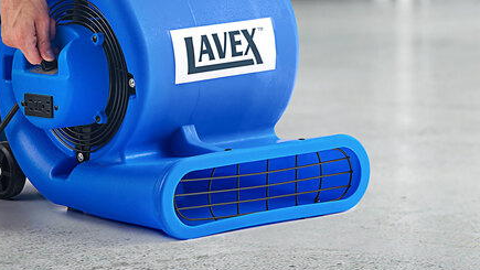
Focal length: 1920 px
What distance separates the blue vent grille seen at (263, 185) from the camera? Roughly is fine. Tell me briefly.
277 centimeters, roughly.
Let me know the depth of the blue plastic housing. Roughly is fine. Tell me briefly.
272 centimeters, roughly.
